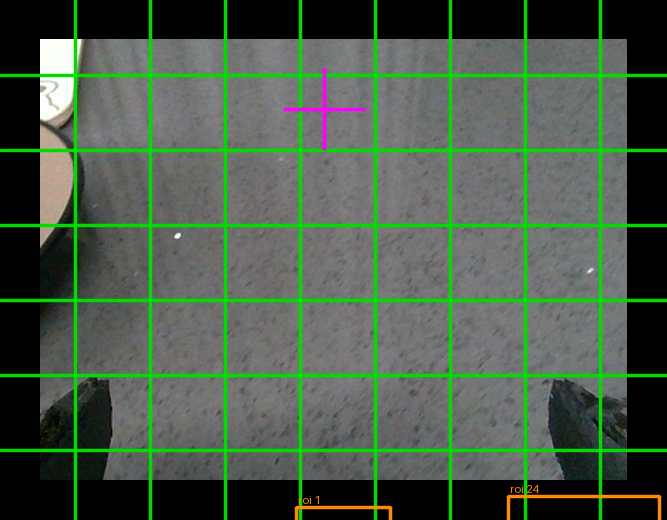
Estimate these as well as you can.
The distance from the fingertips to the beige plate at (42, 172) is 226 mm.
